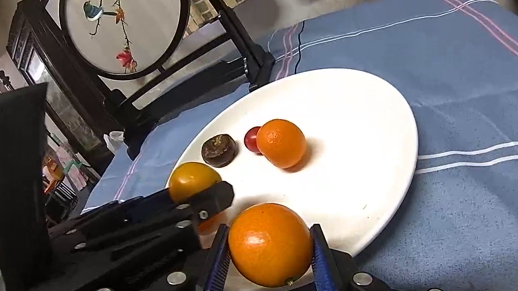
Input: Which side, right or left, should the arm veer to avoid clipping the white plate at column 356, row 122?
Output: left
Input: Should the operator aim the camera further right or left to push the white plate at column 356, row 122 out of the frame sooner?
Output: left
